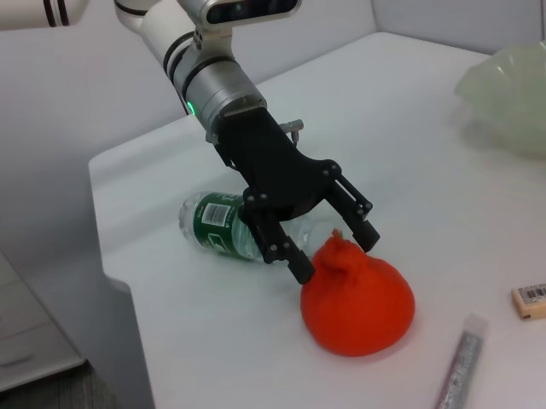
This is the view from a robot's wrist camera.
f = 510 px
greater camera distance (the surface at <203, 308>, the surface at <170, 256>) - The surface at <170, 256>
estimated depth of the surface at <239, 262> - 51.6 centimeters
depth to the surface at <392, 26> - 94.6 centimeters
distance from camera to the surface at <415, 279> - 42.1 centimeters
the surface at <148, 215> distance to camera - 65.9 centimeters
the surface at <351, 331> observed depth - 36.1 centimeters
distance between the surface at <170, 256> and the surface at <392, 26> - 63.1 centimeters
